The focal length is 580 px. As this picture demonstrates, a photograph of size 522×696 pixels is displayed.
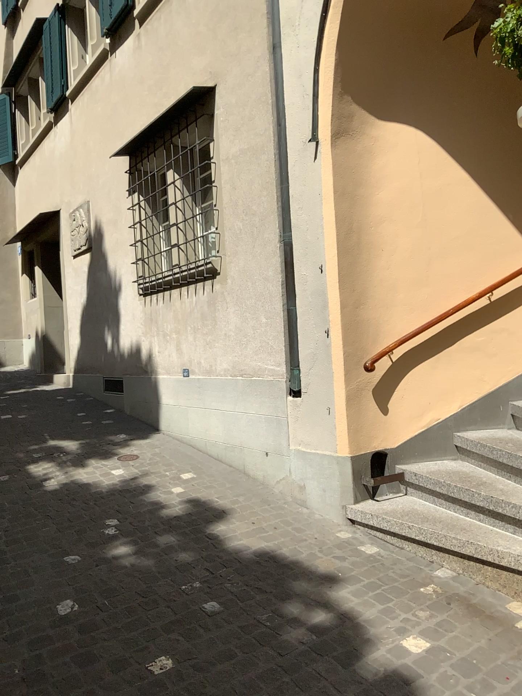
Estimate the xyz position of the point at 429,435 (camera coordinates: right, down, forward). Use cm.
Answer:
(112, 59, 387)

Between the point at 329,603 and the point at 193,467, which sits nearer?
the point at 329,603

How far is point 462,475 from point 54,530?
2.44m

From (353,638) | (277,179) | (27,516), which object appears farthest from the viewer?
(277,179)

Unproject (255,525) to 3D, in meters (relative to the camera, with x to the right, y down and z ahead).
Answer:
(-0.04, 1.10, 3.58)

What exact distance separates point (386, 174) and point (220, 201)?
1431 millimetres

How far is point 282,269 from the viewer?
13.2ft

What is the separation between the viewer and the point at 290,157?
390cm

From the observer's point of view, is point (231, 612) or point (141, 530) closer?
point (231, 612)

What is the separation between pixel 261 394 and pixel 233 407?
0.40 metres

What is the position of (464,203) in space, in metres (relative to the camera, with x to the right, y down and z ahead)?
(1.37, -0.96, 3.93)

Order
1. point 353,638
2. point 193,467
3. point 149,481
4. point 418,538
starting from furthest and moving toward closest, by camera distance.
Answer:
1. point 193,467
2. point 149,481
3. point 418,538
4. point 353,638

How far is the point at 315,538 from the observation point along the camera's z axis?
3.41 metres

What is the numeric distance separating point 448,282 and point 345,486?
5.00 ft

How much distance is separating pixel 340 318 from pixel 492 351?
1.11m

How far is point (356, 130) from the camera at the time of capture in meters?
3.79

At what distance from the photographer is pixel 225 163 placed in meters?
4.61

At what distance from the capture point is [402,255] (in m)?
3.87

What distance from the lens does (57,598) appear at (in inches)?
111

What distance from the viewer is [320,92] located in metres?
3.56

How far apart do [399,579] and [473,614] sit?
16.1 inches

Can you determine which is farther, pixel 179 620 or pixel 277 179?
pixel 277 179

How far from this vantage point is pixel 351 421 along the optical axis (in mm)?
3730
